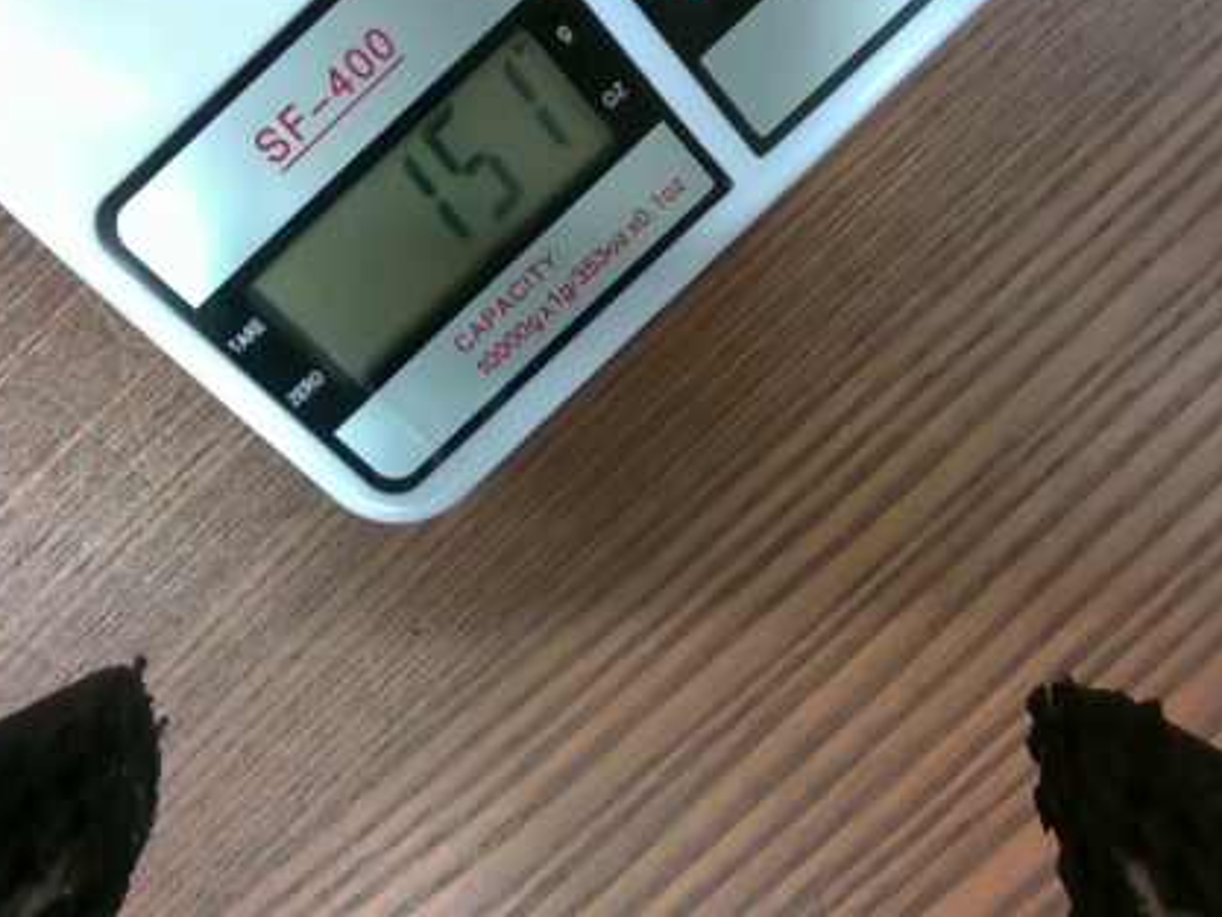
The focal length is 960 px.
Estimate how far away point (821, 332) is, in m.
0.162
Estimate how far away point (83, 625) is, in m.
0.151
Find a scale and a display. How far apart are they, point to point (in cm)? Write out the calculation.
Scale: pixel (388, 106), depth ≈ 12.5 cm
Display: pixel (458, 186), depth ≈ 13.0 cm
Offset in the image plane ≈ 1.3 cm
Depth offset = 13.0 - 12.5 = 0.5 cm
Total distance = sqrt(offset in the image plane^2 + depth offset^2) = sqrt(1.3^2 + 0.5^2) = 1.4 cm
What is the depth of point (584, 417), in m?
0.158
